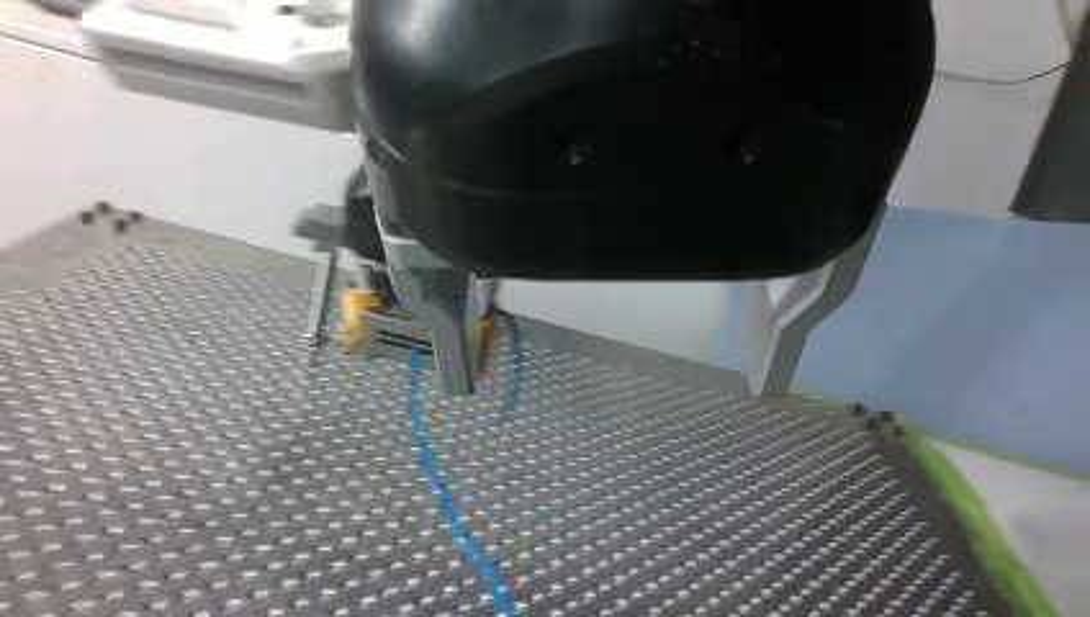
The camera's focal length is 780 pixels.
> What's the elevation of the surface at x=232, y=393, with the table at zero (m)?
0.000 m
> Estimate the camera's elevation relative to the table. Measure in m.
0.305 m
